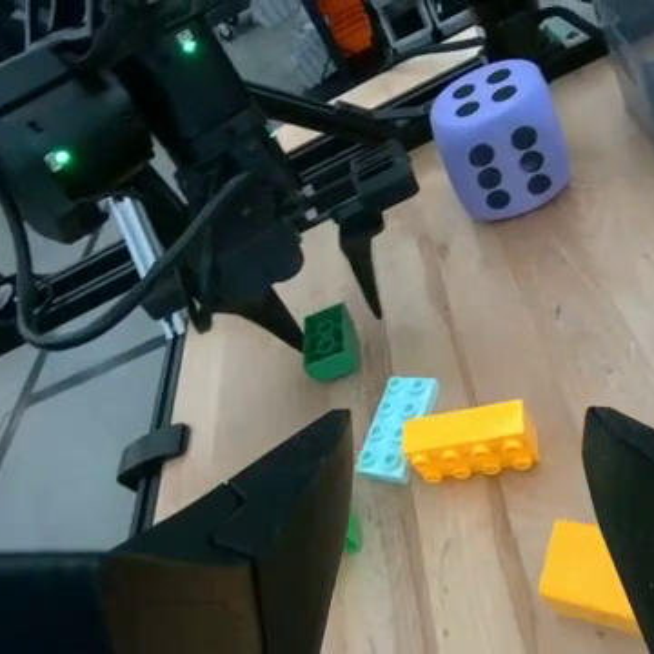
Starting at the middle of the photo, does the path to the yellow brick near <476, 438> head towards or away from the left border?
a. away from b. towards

a

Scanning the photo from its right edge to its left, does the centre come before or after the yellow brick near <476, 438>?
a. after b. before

a

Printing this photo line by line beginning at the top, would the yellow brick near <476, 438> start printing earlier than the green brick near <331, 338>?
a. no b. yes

a

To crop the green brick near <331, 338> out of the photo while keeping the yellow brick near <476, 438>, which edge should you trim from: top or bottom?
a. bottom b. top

b

